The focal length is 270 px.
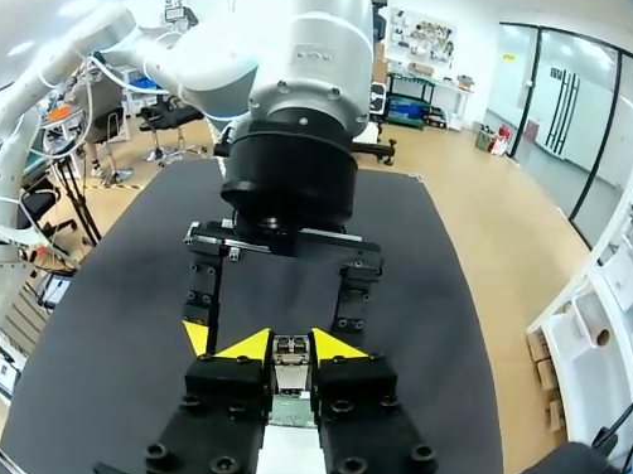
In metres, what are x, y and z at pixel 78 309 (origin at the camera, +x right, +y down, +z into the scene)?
(-0.373, 0.117, 0.283)

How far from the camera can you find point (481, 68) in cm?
303.9

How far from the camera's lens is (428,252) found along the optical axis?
440 mm

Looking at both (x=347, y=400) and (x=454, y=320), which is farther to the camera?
(x=454, y=320)

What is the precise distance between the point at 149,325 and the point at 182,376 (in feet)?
0.297

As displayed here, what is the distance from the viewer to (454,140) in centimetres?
317.7

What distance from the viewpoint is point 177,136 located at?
8.779 ft

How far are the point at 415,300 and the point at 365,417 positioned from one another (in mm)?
330

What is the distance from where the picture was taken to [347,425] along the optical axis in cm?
6.1

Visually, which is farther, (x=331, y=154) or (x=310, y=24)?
(x=310, y=24)

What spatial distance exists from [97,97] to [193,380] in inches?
102.59

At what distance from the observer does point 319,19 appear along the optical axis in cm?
15.3

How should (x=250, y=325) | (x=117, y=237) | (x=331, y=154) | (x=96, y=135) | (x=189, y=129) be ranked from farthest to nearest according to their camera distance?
(x=189, y=129)
(x=96, y=135)
(x=117, y=237)
(x=250, y=325)
(x=331, y=154)

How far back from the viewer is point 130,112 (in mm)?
3456

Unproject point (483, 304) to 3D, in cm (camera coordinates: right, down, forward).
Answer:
(93.4, 37.3, 123.8)

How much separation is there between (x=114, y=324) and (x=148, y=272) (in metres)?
0.105

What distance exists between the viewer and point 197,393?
7.0 centimetres

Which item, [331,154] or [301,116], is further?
[301,116]

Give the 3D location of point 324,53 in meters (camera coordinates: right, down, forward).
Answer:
(0.007, -0.126, 0.152)

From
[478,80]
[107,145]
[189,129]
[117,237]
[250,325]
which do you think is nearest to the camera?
[250,325]

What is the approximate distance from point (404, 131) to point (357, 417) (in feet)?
11.724

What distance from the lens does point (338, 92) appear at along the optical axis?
15.5 cm

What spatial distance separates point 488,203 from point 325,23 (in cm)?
242.8
